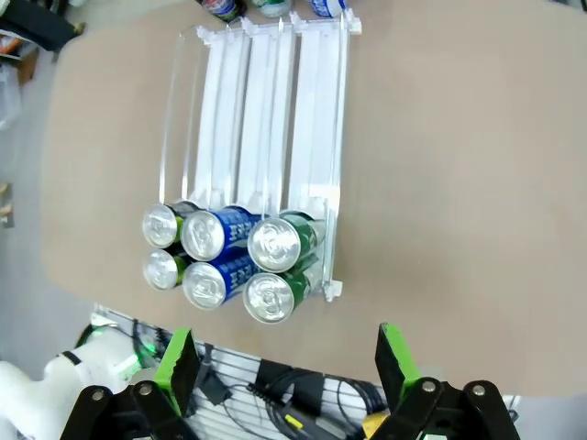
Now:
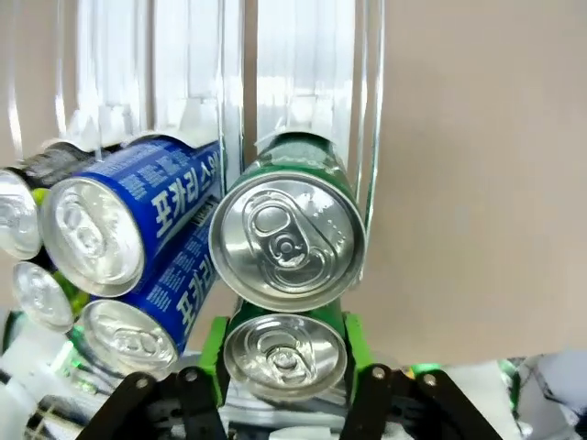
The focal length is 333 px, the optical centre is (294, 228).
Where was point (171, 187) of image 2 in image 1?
[239, 225]
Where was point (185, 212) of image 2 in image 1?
[243, 238]
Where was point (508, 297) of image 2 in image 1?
[451, 337]
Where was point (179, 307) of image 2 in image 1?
[231, 275]
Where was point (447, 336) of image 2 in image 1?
hidden
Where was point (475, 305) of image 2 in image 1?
[424, 340]
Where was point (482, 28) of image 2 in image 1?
[416, 155]
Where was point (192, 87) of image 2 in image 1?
[257, 187]
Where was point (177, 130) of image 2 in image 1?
[246, 206]
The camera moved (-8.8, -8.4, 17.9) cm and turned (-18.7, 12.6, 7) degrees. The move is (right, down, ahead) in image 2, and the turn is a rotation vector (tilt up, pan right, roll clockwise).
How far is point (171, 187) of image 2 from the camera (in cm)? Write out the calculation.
In image 1: (239, 225)
Lens distortion: too large to triangulate
Depth ≈ 13.9 cm
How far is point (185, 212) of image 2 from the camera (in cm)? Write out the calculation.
In image 1: (243, 238)
Lens distortion: small
With the camera's turn undone = (243, 238) rotated by (18.7, -12.6, -7) degrees = (154, 135)
Disparity in y = 135 − 212 = -77 px
Pixels from centre = 135 − 228 = -93 px
Depth = (focal length × move down − pixels from centre × move ahead) / disparity = (333 × (-8.4) − (-93) × 17.9) / (-77) = (-2797.2 − (-1664.7)) / (-77) = -1132.5 / (-77) = 14.7 cm
